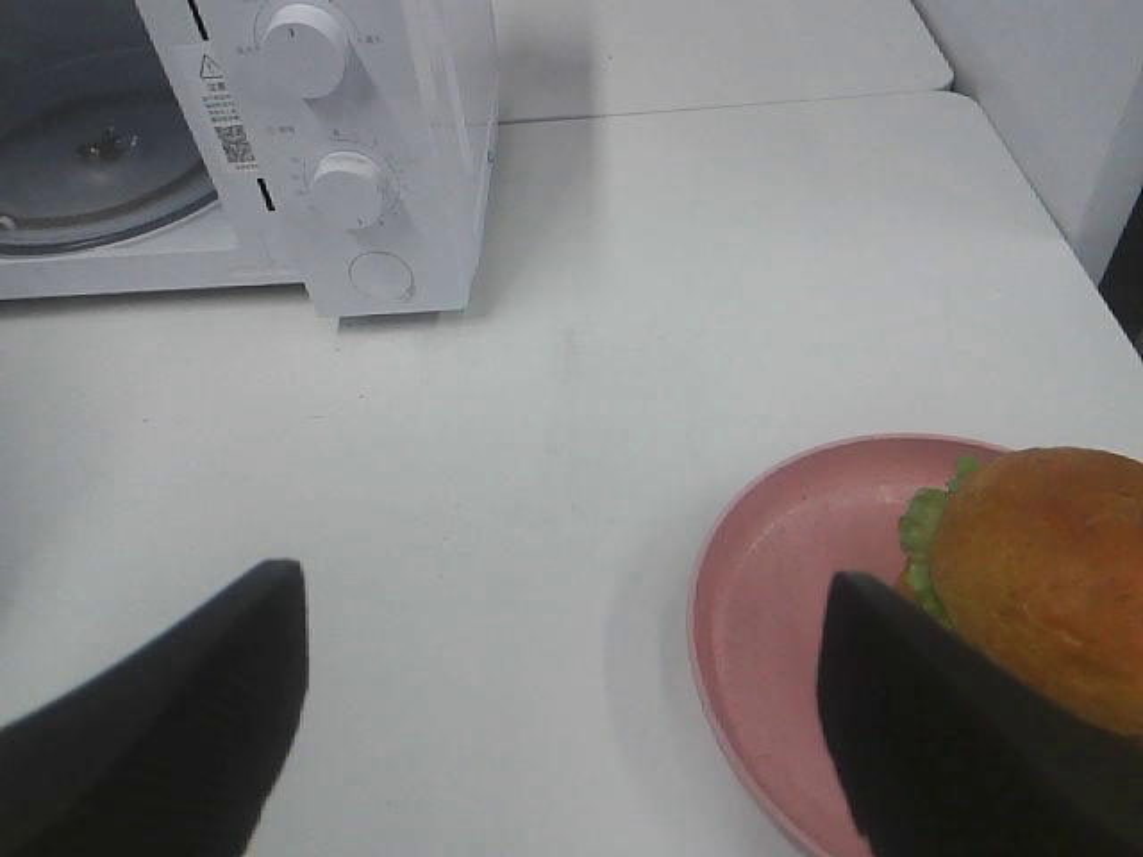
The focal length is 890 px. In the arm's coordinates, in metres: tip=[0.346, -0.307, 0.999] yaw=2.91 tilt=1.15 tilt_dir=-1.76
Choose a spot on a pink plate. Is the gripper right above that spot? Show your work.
Pink plate: pixel (786, 625)
Where the gripper would land: below the picture
Offset right in the picture ≈ 0.076 m
Offset up in the picture ≈ 0.133 m
Picture right, in the arm's axes = (cos(yaw), sin(yaw)) = (cos(2.91), sin(2.91)) = (-0.973, 0.230)
Picture up, in the arm's axes = (-sin(yaw), cos(yaw)) = (-0.230, -0.973)
Move = offset right × picture right + offset up × picture up = 0.076 × (-0.973, 0.230) + 0.133 × (-0.230, -0.973) = (-0.105, -0.112) m
Goal = tip + move = (0.346, -0.307) + (-0.105, -0.112) = (0.241, -0.419) m
Length of the move = √((-0.105)² + (-0.112)²) = 0.154 m
Lined up (within 0.02 m)? 0.154 ≥ 0.02, so no
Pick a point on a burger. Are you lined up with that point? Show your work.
Burger: pixel (1045, 572)
Where the gripper would land: below the picture
Offset right in the picture ≈ 0.141 m
Offset up in the picture ≈ 0.097 m
Picture right, in the arm's axes = (cos(yaw), sin(yaw)) = (cos(2.91), sin(2.91)) = (-0.973, 0.230)
Picture up, in the arm's axes = (-sin(yaw), cos(yaw)) = (-0.230, -0.973)
Move = offset right × picture right + offset up × picture up = 0.141 × (-0.973, 0.230) + 0.097 × (-0.230, -0.973) = (-0.160, -0.062) m
Goal = tip + move = (0.346, -0.307) + (-0.160, -0.062) = (0.186, -0.369) m
Length of the move = √((-0.160)² + (-0.062)²) = 0.172 m
Lined up (within 0.02 m)? 0.172 ≥ 0.02, so no
